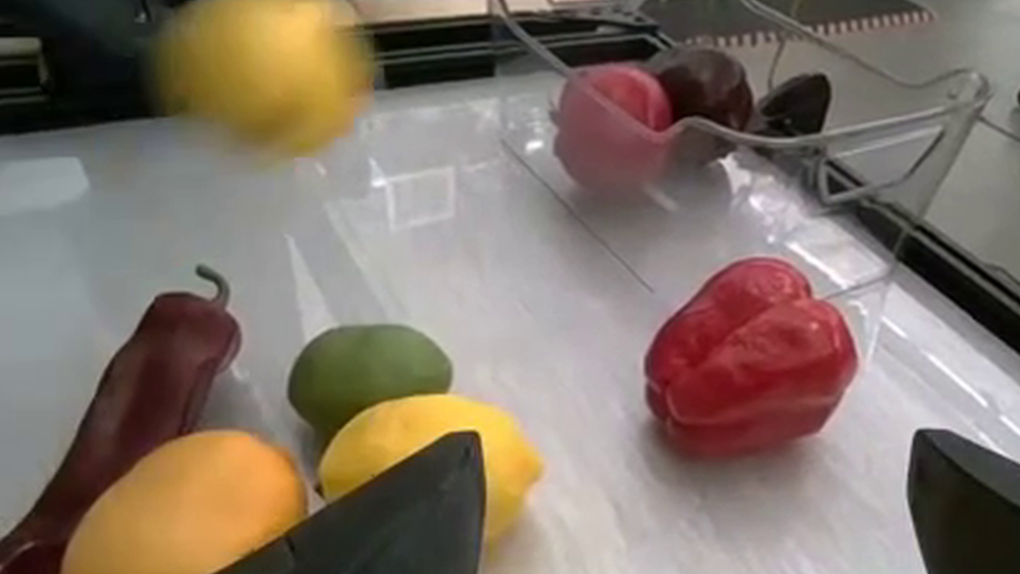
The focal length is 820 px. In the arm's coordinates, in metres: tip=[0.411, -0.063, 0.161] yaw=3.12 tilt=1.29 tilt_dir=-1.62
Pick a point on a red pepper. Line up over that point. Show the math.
Red pepper: pixel (754, 350)
Going straight down, the gripper lands: below the image
Gap right in the image ≈ 0.047 m
Gap up in the image ≈ 0.157 m
Image right, in the arm's axes = (cos(yaw), sin(yaw)) = (cos(3.12), sin(3.12)) = (-1.000, 0.022)
Image up, in the arm's axes = (-sin(yaw), cos(yaw)) = (-0.022, -1.000)
Move = gap right × image right + gap up × image up = 0.047 × (-1.000, 0.022) + 0.157 × (-0.022, -1.000) = (-0.050, -0.156) m
New position = tip + move = (0.411, -0.063) + (-0.050, -0.156) = (0.361, -0.219) m
Distance to move = √((-0.050)² + (-0.156)²) = 0.164 m
Already lined up (within 0.02 m)? 0.164 ≥ 0.02, so no
